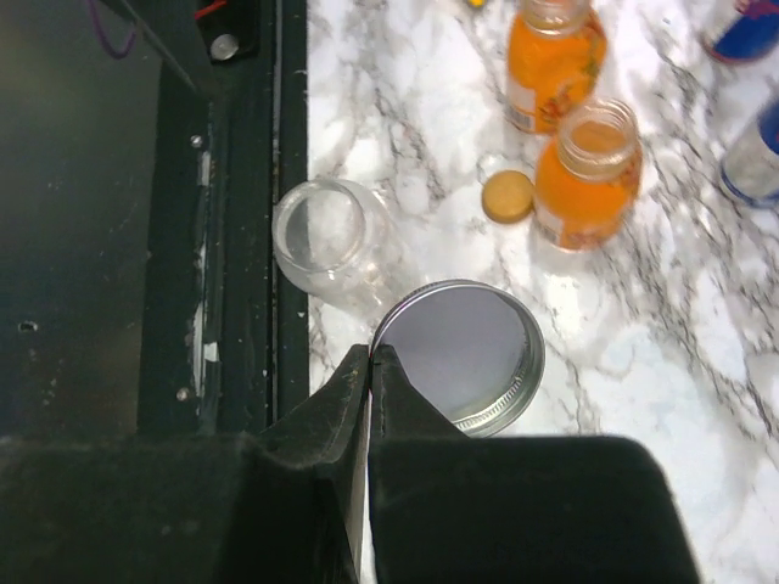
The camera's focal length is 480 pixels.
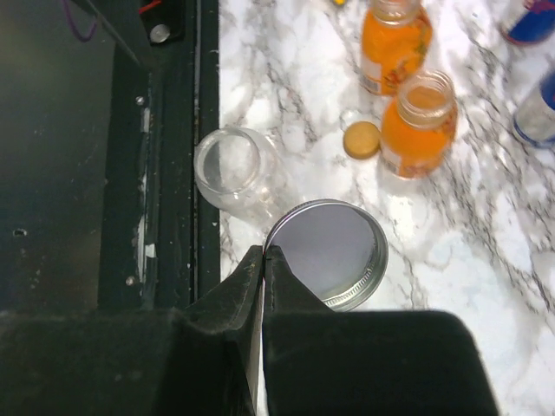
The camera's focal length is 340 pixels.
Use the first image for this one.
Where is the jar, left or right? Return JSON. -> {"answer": "right"}
